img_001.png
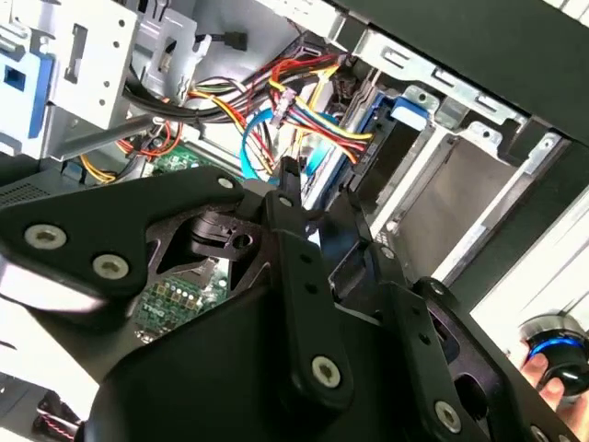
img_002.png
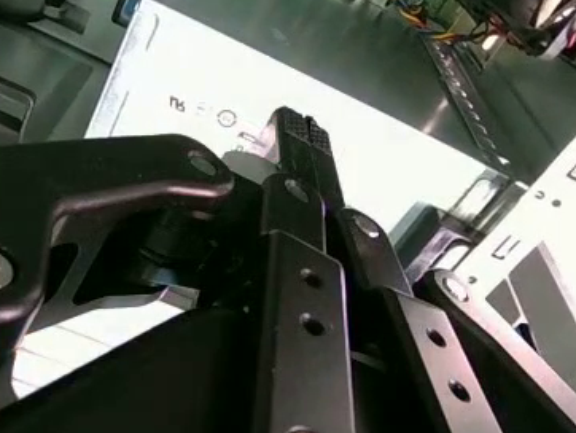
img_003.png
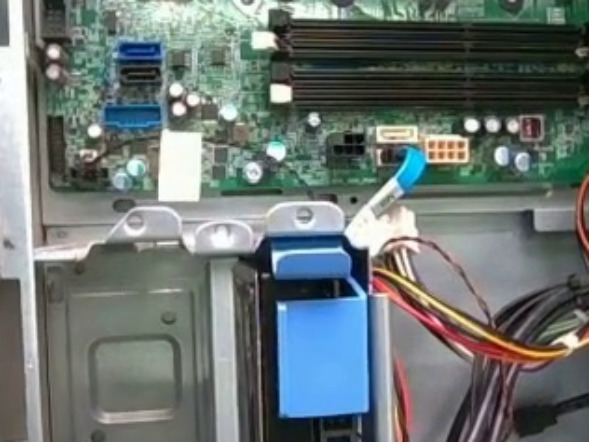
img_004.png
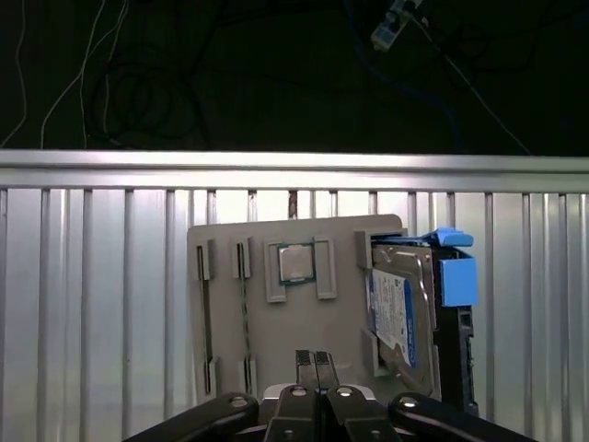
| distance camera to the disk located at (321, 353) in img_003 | 16.3 centimetres. |
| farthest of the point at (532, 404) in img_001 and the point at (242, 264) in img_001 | The point at (242, 264) in img_001. |
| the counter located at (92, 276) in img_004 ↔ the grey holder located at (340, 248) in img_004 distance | 24.0 centimetres. |
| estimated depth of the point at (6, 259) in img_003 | 14.4 centimetres. |
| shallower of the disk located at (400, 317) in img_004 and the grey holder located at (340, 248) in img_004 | The disk. |
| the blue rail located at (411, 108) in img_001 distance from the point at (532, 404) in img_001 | 13.0 centimetres. |
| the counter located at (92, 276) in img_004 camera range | 34.8 centimetres. |
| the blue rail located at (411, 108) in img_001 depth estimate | 17.2 centimetres. |
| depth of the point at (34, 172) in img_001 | 37.7 centimetres. |
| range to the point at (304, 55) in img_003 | 30.1 centimetres. |
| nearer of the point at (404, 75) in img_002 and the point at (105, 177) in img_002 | The point at (105, 177) in img_002. |
